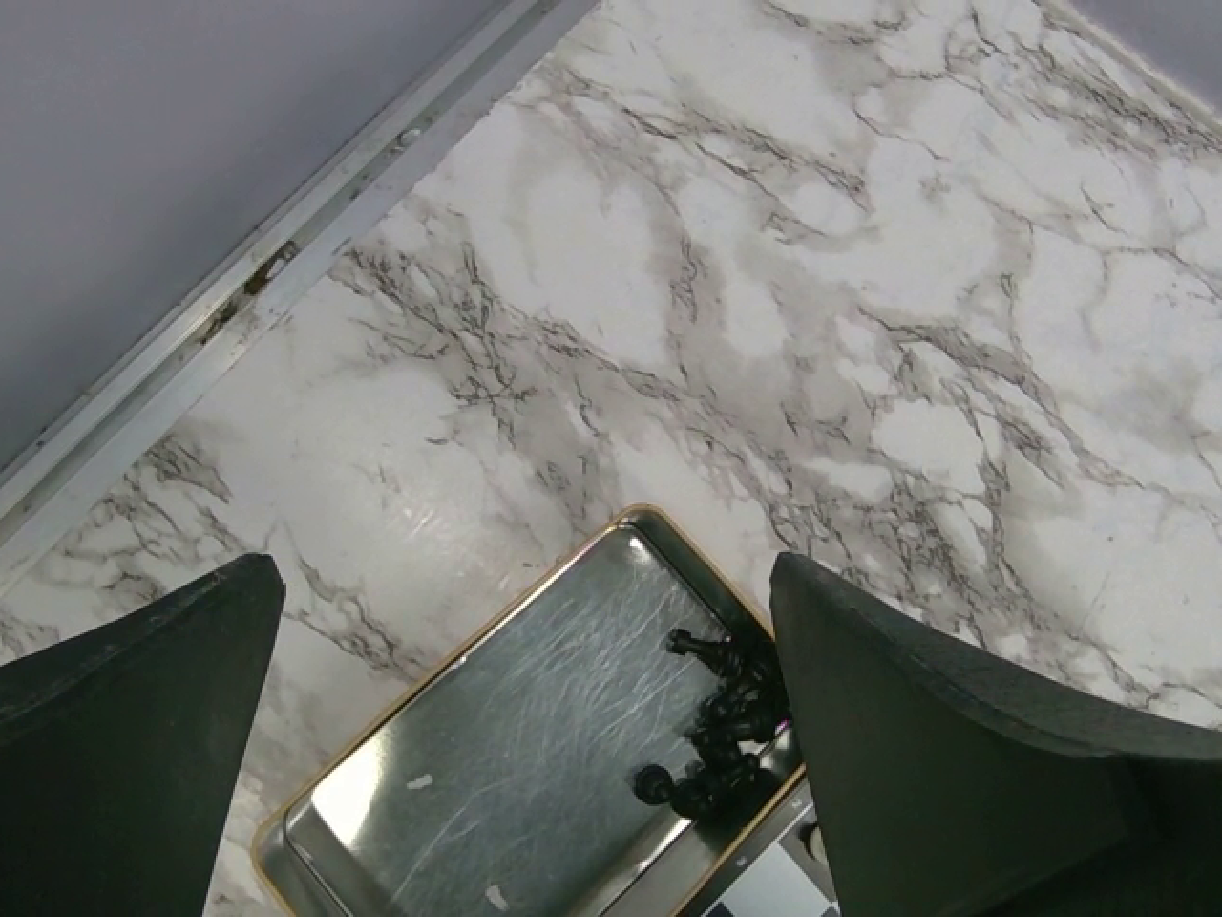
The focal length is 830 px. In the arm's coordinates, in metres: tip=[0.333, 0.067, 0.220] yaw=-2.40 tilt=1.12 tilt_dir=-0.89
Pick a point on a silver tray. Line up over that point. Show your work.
Silver tray: at (474, 812)
Going straight down, the gripper lands at: (484, 631)
Gap right in the picture: about -0.003 m
Gap up in the picture: about -0.071 m
Picture right, in the arm's axes = (cos(yaw), sin(yaw)) = (cos(-2.40), sin(-2.40)) = (-0.737, -0.675)
Picture up, in the arm's axes = (-sin(yaw), cos(yaw)) = (0.675, -0.737)
Move = gap right * picture right + gap up * picture up = -0.003 * (-0.737, -0.675) + (-0.071) * (0.675, -0.737) = (-0.046, 0.054) m
Goal = tip + move = (0.333, 0.067) + (-0.046, 0.054) = (0.287, 0.121) m
Distance to move = sqrt((-0.046)^2 + 0.054^2) = 0.071 m
Lined up to begin with (within 0.02 m)? 0.071 >= 0.02, so no
